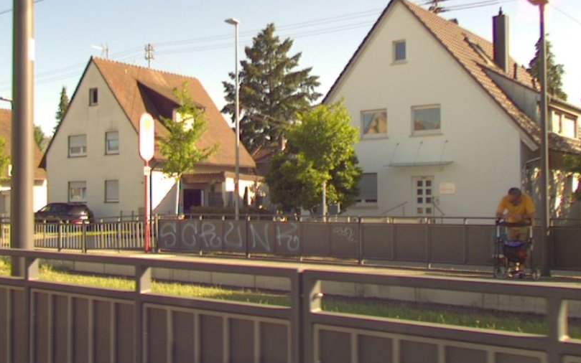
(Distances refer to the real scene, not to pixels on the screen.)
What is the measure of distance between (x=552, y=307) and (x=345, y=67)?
2215 cm

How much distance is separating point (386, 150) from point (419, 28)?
4.90m

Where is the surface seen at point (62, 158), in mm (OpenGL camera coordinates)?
(-13764, 1317, -41803)

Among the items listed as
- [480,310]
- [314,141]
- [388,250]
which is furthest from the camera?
[314,141]

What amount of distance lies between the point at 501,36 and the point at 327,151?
15.7m

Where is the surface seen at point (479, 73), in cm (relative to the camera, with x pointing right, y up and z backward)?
(721, 409, -2934)

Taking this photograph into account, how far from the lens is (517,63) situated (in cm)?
4017

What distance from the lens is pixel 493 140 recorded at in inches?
1110

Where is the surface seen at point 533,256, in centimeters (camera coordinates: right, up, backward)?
(366, -112, -1167)

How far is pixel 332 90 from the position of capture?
31673 millimetres

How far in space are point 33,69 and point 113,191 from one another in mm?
37110

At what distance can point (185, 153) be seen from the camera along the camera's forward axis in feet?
84.2

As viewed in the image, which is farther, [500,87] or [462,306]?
[500,87]

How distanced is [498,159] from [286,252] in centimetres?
1467

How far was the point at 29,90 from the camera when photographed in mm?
3342

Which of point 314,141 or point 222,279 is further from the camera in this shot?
point 314,141

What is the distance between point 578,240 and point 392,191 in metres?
17.6

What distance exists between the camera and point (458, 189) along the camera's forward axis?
28850 mm

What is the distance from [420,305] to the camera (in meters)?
10.5

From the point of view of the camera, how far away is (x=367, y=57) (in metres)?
31.0

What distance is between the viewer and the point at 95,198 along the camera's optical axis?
40.1 metres

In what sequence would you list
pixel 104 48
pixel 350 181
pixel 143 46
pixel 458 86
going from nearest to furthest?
pixel 350 181 < pixel 458 86 < pixel 104 48 < pixel 143 46
